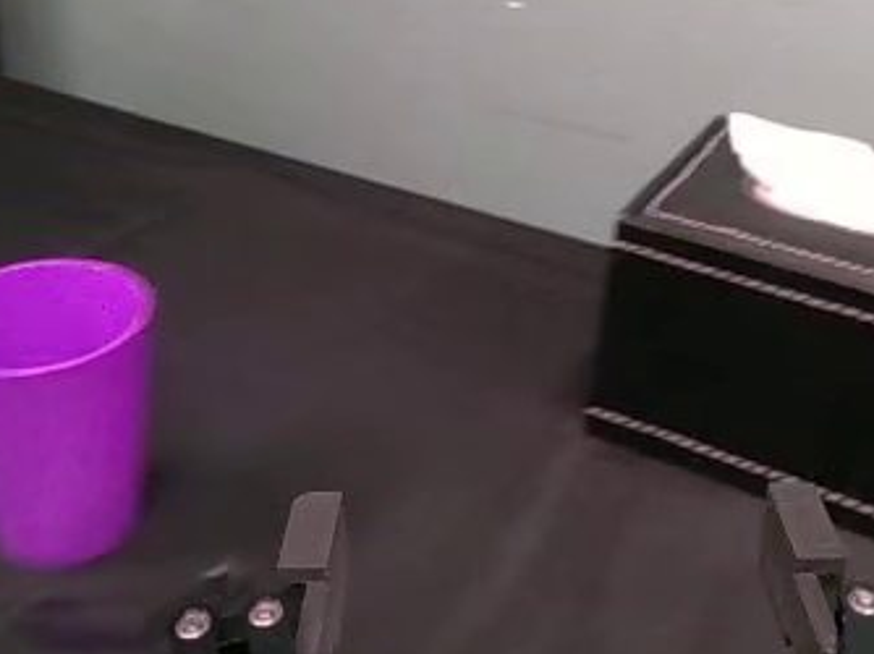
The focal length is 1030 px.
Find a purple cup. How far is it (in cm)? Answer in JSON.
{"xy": [69, 451], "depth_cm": 29.6}
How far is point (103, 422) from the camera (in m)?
0.301
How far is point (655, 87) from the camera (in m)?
0.769
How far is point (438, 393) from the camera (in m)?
0.418
